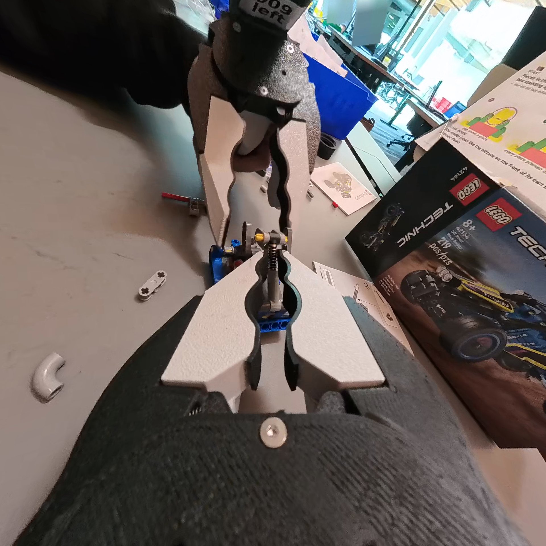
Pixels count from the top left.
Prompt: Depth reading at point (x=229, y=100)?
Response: 6.4 inches

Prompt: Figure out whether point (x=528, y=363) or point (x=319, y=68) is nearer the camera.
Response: point (x=528, y=363)

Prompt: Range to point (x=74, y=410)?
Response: 4.4 inches

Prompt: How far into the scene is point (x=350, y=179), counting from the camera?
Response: 17.0 inches

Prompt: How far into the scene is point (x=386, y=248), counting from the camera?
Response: 10.2 inches

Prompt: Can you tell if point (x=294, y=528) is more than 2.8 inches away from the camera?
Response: no

